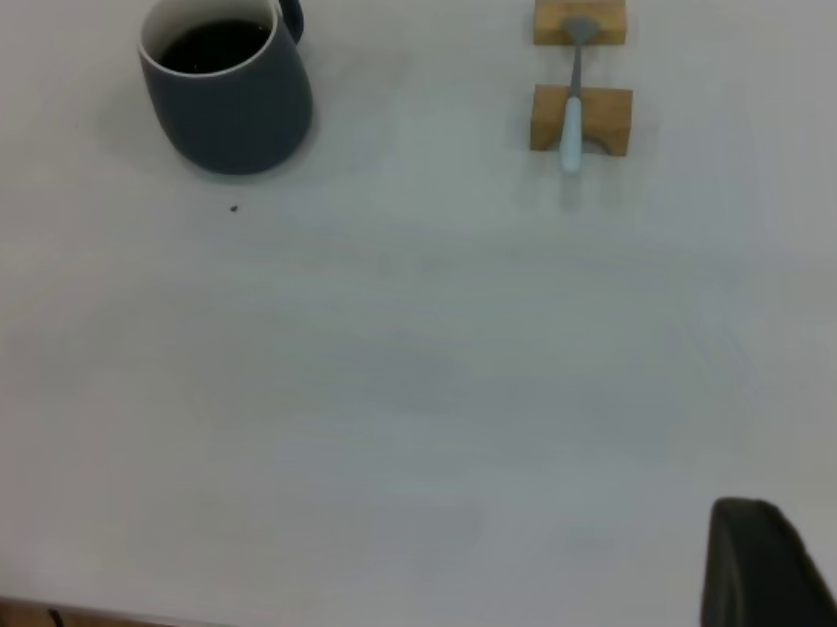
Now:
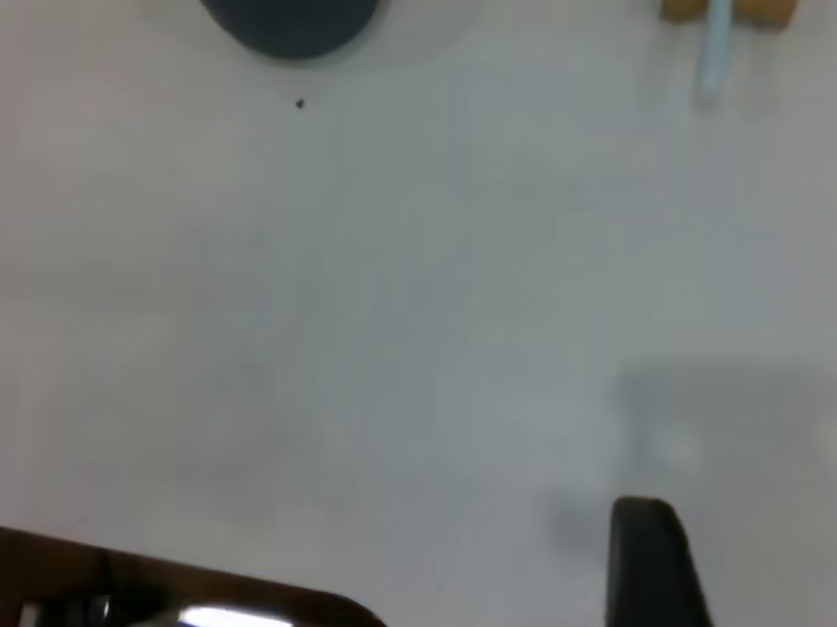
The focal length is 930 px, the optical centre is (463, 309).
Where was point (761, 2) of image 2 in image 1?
[603, 124]
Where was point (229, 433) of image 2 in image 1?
[143, 472]
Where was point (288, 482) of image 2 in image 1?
[199, 514]
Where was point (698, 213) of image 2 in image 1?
[570, 281]
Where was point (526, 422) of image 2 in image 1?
[429, 450]
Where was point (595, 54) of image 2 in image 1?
[481, 173]
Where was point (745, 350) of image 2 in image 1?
[619, 383]
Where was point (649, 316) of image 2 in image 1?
[535, 359]
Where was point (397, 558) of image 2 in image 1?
[303, 581]
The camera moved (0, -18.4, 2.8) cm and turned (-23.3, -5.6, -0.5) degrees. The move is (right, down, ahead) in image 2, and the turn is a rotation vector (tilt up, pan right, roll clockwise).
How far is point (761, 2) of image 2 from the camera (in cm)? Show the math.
Match in image 1: (603, 124)
Lens distortion: small
With the camera's turn undone = (603, 124) rotated by (23.3, 5.6, 0.5) degrees = (740, -340)
Parallax in y = -340 − 2 = -342 px
Pixels from centre = -340 − 309 = -649 px
Depth = (focal length × move down − pixels from centre × move ahead) / parallax = (930 × (-18.4) − (-649) × 2.8) / (-342) = (-17112 − (-1817.2)) / (-342) = -15294.8 / (-342) = 44.7 cm
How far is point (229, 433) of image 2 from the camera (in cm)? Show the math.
Match in image 1: (143, 472)
Lens distortion: small
With the camera's turn undone = (143, 472) rotated by (23.3, 5.6, 0.5) degrees = (240, 86)
Parallax in y = 86 − 433 = -347 px
Pixels from centre = 86 − 309 = -223 px
Depth = (focal length × move down − pixels from centre × move ahead) / parallax = (930 × (-18.4) − (-223) × 2.8) / (-347) = (-17112 − (-624.4)) / (-347) = -16487.6 / (-347) = 47.5 cm
